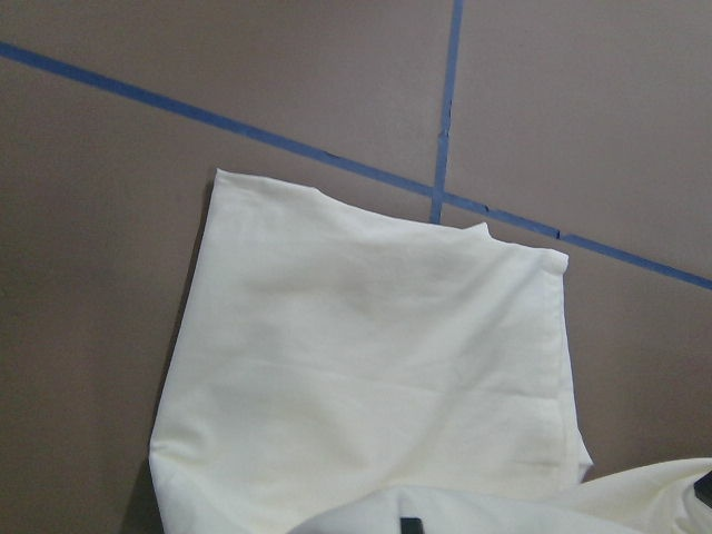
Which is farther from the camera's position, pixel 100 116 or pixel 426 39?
pixel 426 39

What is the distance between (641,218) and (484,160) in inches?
6.60

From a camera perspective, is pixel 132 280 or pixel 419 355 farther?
pixel 419 355

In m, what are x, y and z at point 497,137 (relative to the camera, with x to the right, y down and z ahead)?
(0.125, -0.117, 0.458)

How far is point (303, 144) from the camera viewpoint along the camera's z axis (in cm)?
39.6

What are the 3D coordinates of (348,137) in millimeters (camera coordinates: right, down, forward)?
(-6, -105, 411)

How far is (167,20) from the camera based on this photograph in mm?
390

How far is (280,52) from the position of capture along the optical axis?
1.356 ft

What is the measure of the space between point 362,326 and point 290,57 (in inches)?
8.80

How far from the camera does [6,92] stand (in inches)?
13.39

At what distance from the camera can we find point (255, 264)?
13.74 inches

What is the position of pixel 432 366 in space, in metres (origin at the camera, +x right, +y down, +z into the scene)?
(0.055, 0.070, 0.376)

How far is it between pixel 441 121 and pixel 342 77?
3.61 inches

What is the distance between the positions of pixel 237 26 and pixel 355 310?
244mm

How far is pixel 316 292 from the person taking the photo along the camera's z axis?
361 mm

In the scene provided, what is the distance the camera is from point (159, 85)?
37.5 cm

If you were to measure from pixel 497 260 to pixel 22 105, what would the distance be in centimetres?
35.8

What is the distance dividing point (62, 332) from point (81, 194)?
91 millimetres

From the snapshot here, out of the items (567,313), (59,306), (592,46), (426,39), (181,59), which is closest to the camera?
(59,306)

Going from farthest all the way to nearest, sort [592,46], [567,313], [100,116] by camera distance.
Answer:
[592,46] > [567,313] > [100,116]

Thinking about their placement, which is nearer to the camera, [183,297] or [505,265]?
[183,297]

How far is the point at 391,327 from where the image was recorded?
0.372 meters

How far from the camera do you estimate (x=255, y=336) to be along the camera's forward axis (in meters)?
0.339
